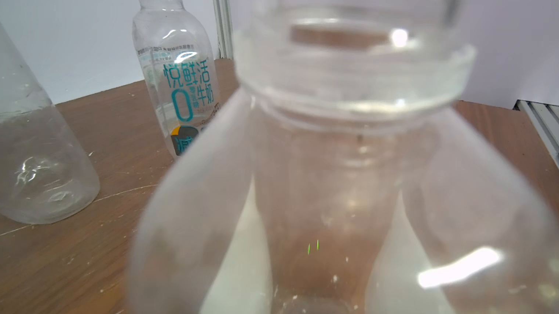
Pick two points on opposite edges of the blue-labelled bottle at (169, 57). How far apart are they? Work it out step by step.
Real span: about 6.4 cm
Edge pixels: (141, 66), (210, 45)
Span in the image = sqrt((210 - 141)^2 + (66 - 45)^2) = 72 px
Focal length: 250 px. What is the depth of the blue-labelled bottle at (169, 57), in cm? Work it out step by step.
Distance from the camera = focal length * real span / span in the image = 250 * 6.4 / 72 = 22.2 cm
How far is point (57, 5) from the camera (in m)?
0.380
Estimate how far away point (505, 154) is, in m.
0.321
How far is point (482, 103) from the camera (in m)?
0.494
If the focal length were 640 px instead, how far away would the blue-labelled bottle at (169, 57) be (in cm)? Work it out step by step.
Distance from the camera = focal length * real span / span in the image = 640 * 6.4 / 72 = 56.9 cm
